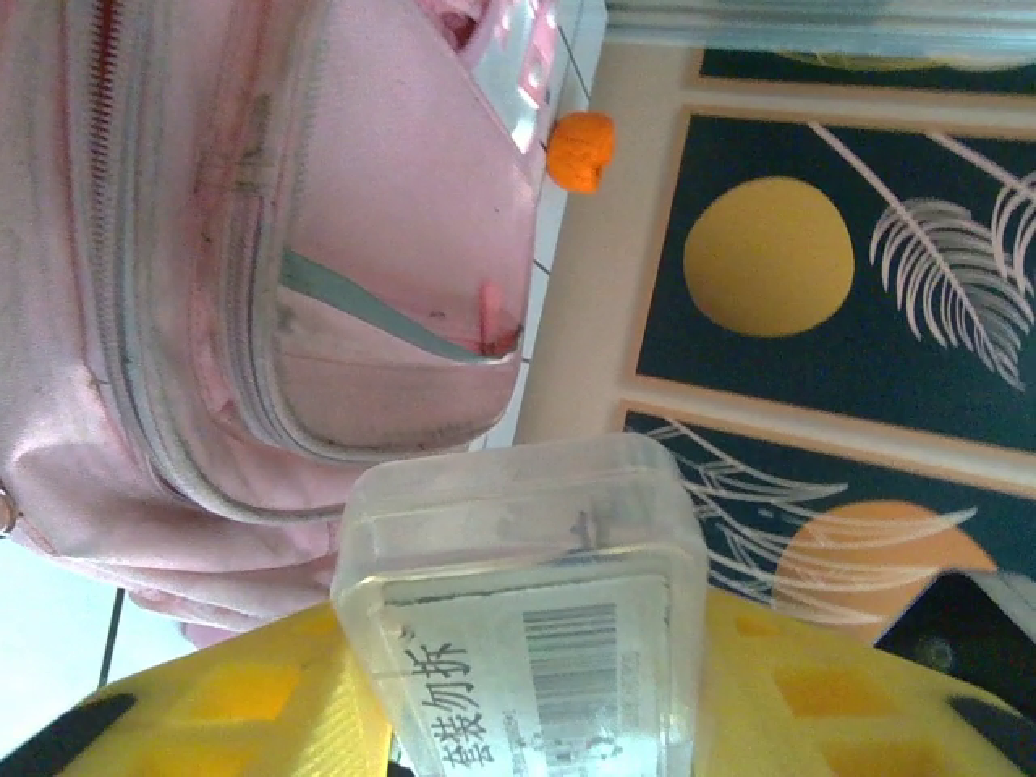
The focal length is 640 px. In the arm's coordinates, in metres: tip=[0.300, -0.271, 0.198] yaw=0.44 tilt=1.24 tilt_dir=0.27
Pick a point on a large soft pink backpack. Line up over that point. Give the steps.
Large soft pink backpack: pixel (267, 203)
Where the gripper would land: (37, 473)
Gap right in the image ≈ 0.068 m
Gap up in the image ≈ 0.031 m
Image right, in the arm's axes = (cos(yaw), sin(yaw)) = (cos(0.44), sin(0.44)) = (0.905, 0.426)
Image up, in the arm's axes = (-sin(yaw), cos(yaw)) = (-0.426, 0.905)
Move = gap right × image right + gap up × image up = 0.068 × (0.905, 0.426) + 0.031 × (-0.426, 0.905) = (0.048, 0.057) m
Goal = tip + move = (0.300, -0.271) + (0.048, 0.057) = (0.348, -0.214) m
Length of the move = √(0.048² + 0.057²) = 0.075 m
Lined up before moving (within 0.02 m)? 0.075 ≥ 0.02, so no
